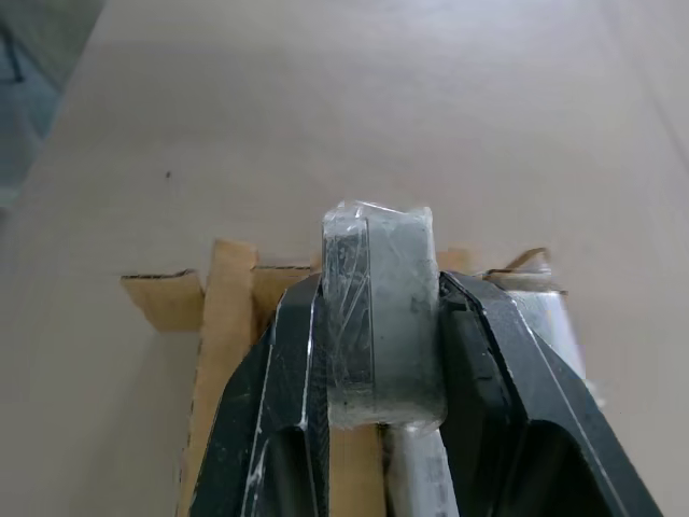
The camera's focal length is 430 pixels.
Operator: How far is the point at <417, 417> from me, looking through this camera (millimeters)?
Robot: Approximately 78 millimeters.
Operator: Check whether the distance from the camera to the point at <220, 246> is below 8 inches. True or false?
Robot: True
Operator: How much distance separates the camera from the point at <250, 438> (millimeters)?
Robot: Around 56 millimeters.
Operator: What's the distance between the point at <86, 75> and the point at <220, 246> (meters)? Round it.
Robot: About 0.17 meters apart.
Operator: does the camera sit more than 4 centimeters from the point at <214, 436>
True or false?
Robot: True
